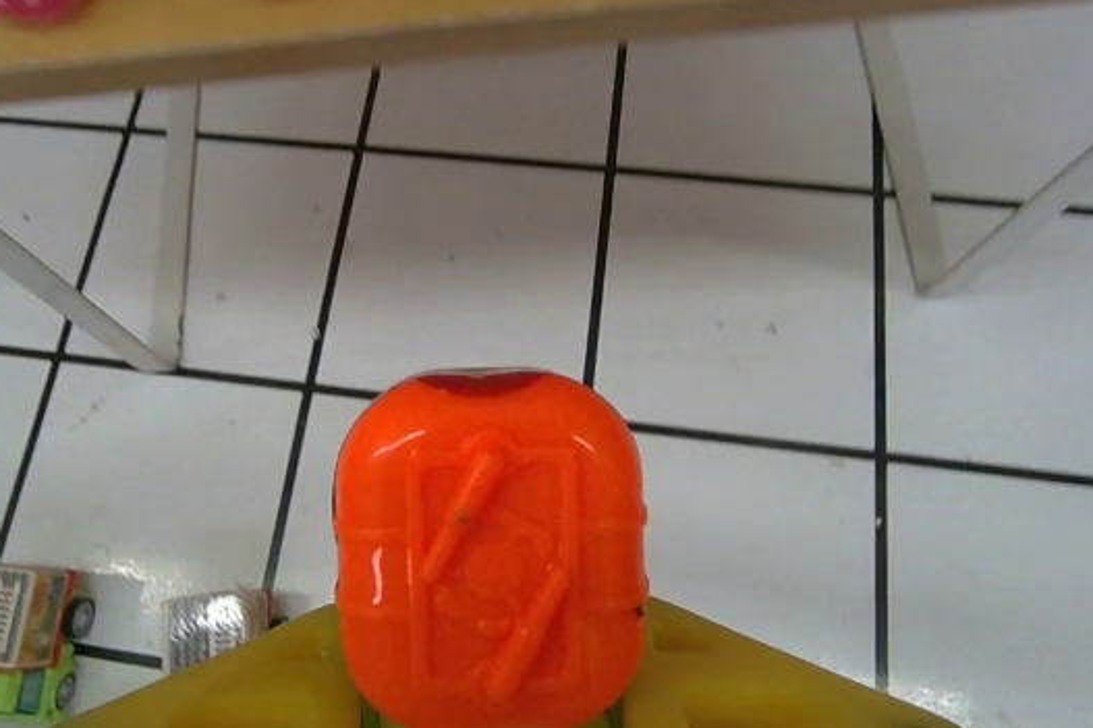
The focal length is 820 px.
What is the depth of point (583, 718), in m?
0.065
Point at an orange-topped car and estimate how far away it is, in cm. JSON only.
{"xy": [492, 513], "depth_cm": 6.4}
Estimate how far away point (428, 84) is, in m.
0.336
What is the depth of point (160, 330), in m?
0.308
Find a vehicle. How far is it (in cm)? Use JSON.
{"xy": [17, 621], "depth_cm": 24.4}
